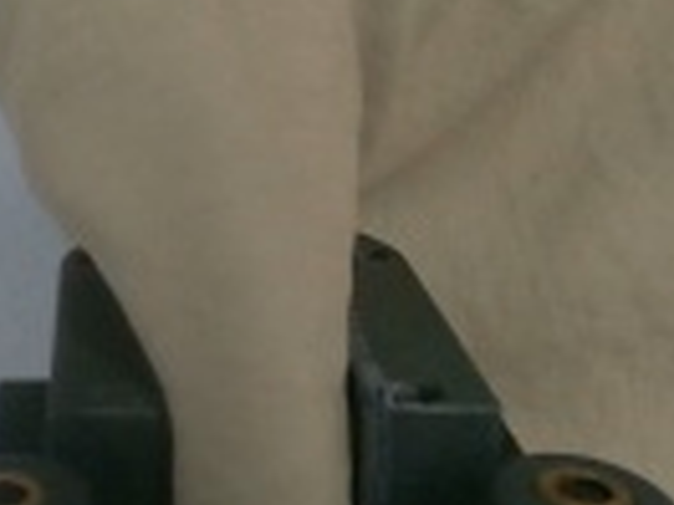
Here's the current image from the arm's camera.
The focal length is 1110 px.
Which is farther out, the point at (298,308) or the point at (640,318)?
point at (640,318)
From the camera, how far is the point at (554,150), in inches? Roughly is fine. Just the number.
5
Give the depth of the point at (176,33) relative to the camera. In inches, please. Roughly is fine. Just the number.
3
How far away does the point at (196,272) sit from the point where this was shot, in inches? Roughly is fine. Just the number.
3
